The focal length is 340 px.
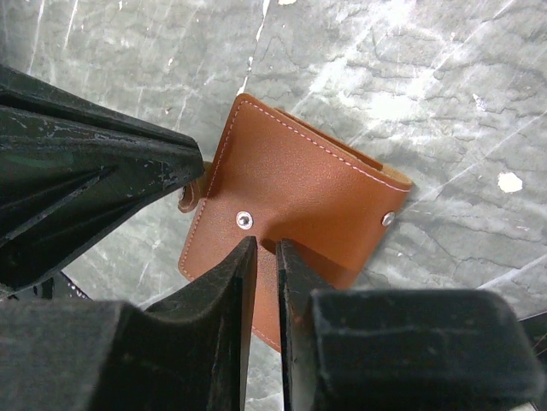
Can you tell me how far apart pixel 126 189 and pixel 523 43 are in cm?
14.4

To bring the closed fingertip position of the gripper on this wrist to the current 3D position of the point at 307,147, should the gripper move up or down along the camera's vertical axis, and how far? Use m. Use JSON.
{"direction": "up", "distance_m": 0.039}

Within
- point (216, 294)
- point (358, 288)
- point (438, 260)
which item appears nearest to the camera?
point (216, 294)

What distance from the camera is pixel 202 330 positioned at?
53 mm

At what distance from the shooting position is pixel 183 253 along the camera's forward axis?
0.18 meters

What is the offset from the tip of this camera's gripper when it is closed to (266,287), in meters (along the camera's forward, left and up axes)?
(0.011, 0.003, -0.023)

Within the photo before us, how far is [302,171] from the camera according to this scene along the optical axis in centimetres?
13.6

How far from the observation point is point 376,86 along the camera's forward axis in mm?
130

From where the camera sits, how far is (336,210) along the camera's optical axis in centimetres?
13.5

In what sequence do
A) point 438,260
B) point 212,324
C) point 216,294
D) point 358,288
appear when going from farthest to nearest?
point 358,288, point 438,260, point 216,294, point 212,324

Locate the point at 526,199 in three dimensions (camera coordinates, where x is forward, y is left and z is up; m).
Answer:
(0.115, -0.086, 0.001)

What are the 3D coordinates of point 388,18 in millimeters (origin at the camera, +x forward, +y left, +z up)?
(123, -40, 68)

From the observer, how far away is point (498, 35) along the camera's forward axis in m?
0.11

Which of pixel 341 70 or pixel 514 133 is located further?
pixel 341 70

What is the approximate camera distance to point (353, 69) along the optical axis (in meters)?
0.13

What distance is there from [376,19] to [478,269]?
102mm

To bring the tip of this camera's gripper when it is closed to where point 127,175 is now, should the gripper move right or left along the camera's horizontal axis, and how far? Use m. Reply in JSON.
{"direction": "left", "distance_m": 0.052}

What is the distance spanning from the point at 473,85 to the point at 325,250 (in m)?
0.08

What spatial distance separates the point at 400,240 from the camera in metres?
0.14

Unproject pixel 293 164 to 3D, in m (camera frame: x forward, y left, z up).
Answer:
(0.137, -0.006, 0.016)

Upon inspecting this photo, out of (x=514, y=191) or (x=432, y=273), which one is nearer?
(x=514, y=191)

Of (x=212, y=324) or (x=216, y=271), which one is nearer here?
(x=212, y=324)

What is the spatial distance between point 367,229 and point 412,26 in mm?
76

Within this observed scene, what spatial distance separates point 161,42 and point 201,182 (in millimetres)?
82

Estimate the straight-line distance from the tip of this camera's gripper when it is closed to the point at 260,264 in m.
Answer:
0.02

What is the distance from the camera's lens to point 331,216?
136 millimetres

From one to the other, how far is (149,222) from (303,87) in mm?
134
